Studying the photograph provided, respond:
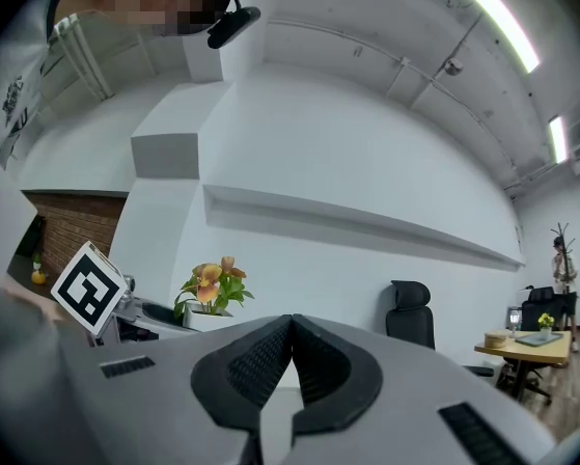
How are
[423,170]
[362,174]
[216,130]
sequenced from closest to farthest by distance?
[216,130]
[362,174]
[423,170]

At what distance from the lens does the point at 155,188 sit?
0.608 meters

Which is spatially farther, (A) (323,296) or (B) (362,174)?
(B) (362,174)

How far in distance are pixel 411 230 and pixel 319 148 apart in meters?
0.796

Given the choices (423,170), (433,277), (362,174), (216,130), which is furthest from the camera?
(423,170)

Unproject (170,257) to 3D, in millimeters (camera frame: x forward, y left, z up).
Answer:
(533, 476, -98)

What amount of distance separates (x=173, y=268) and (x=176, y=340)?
2.023ft

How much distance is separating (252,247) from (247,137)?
1.993ft

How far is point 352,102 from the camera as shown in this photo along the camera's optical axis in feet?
3.573

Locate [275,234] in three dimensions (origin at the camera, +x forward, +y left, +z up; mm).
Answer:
(815, 76, -8)

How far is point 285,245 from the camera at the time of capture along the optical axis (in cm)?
80.7

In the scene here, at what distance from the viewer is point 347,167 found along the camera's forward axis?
2.694 ft

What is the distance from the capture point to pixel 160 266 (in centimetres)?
51.7

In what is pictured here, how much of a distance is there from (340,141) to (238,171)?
652 mm

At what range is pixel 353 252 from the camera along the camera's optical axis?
851mm

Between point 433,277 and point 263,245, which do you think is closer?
point 263,245

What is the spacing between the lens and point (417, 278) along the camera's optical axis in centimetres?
87.5

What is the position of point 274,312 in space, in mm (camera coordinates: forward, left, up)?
(702, 76, -389)

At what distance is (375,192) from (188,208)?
3.077ft

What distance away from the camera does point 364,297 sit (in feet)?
2.585

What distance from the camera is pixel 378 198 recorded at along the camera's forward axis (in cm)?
79.2

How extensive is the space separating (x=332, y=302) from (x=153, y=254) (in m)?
0.867

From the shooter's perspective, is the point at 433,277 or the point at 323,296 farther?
the point at 433,277
